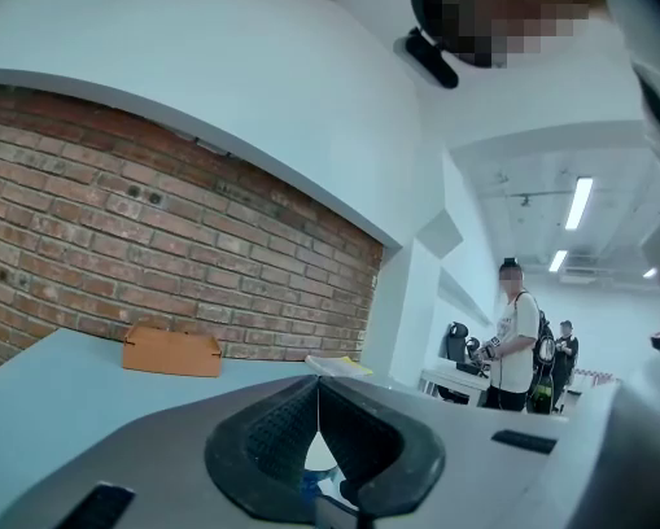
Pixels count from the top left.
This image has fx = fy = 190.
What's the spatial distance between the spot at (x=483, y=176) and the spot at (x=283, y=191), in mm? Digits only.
2879

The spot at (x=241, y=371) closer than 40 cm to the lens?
no

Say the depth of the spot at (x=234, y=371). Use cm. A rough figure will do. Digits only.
48

